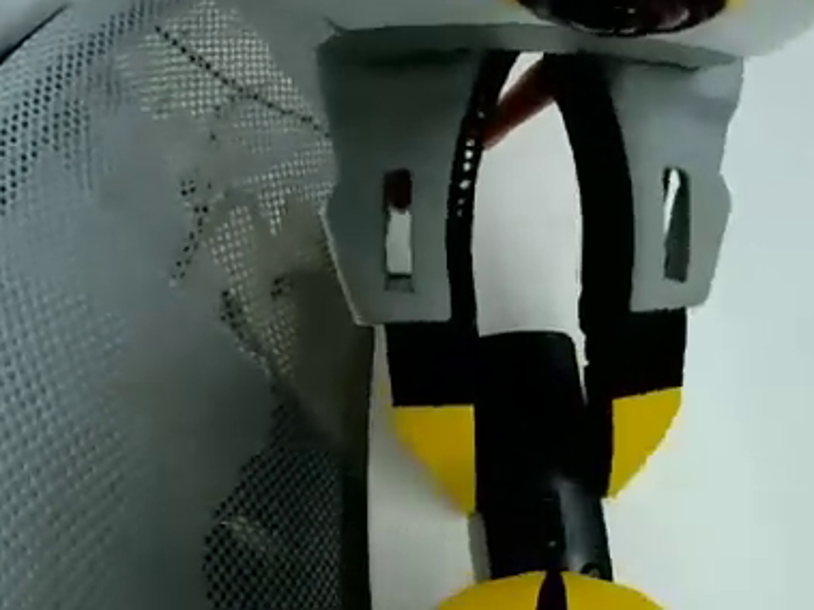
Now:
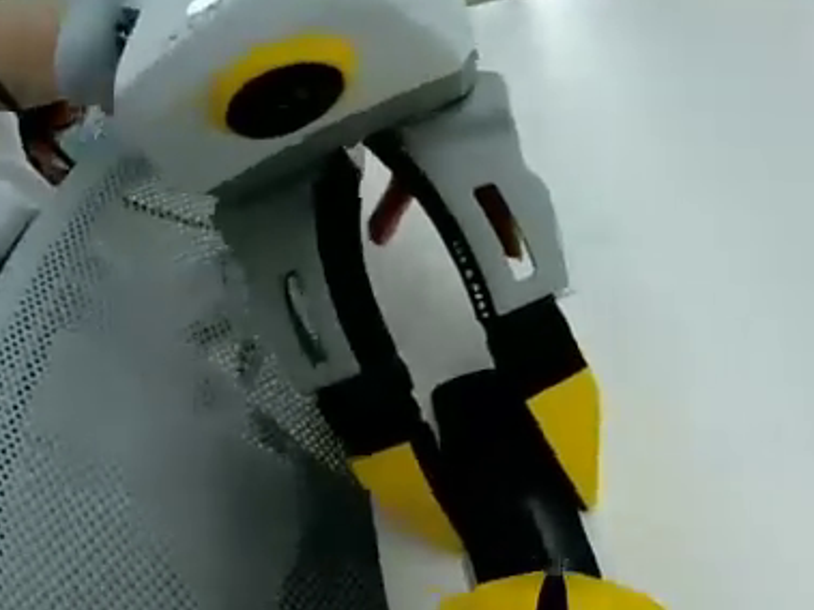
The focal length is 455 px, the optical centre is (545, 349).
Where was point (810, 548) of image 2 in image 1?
[787, 587]
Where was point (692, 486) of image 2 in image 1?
[706, 507]
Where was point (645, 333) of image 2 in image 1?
[691, 345]
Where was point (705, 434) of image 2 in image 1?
[726, 460]
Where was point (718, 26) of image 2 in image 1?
[798, 64]
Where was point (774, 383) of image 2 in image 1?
[790, 429]
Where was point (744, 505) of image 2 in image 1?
[744, 535]
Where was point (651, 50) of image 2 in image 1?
hidden
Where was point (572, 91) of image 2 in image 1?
hidden
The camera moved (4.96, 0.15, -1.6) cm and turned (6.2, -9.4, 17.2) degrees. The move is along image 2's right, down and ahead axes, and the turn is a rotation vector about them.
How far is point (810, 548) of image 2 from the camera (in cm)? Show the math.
In image 1: (787, 587)
Lens distortion: too large to triangulate
Depth ≈ 13.4 cm
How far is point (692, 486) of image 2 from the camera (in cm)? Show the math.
In image 1: (706, 507)
Lens distortion: too large to triangulate
Depth ≈ 15.6 cm
